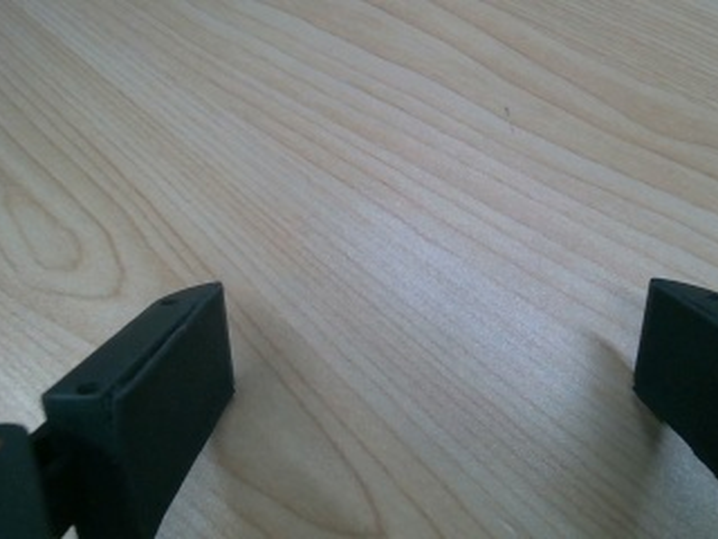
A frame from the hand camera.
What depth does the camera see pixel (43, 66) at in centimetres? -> 15.3
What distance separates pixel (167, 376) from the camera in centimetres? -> 6.8
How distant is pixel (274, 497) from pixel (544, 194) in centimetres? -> 9.2
